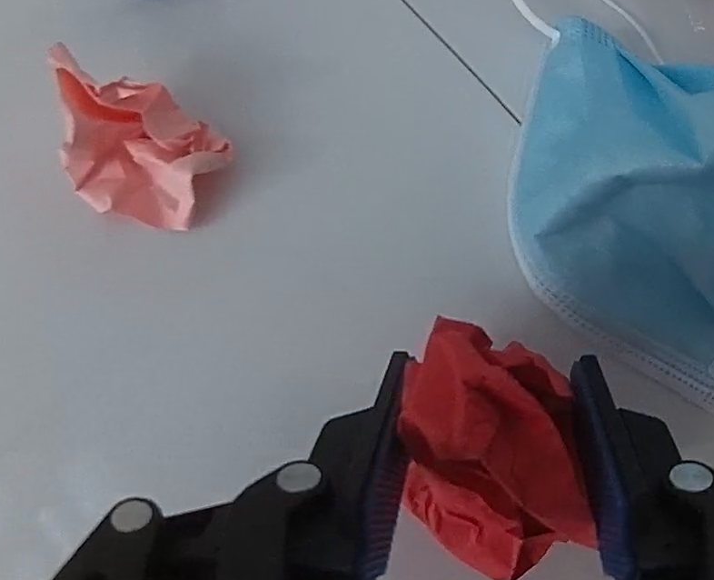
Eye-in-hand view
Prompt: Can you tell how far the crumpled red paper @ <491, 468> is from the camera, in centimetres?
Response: 9.2

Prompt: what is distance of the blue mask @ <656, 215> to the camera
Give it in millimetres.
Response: 125

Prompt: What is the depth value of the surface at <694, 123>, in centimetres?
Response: 10.5

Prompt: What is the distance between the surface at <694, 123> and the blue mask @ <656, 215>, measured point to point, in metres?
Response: 0.028

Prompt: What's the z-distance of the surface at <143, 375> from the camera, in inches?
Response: 6.0

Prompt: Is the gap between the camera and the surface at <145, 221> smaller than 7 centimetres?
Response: no

